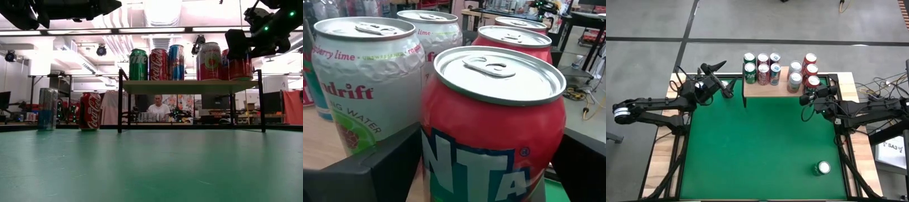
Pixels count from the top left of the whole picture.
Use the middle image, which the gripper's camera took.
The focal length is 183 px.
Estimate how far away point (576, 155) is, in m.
0.077
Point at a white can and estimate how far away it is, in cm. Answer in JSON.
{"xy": [364, 84], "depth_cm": 9.8}
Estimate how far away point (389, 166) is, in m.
0.068
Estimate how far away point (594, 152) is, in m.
0.068
